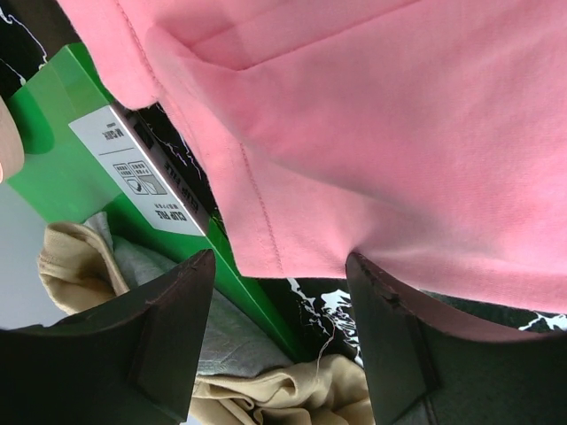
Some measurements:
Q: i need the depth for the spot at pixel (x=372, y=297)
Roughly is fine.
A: 4 inches.
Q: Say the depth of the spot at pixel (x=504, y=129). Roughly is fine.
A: 3 inches.
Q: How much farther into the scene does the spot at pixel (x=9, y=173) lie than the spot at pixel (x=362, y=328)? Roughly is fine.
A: 3 inches.
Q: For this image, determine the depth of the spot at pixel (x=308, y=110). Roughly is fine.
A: 4 inches.
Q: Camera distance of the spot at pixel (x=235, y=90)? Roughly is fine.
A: 4 inches.
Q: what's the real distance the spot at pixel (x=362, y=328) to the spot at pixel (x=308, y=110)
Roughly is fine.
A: 3 inches.
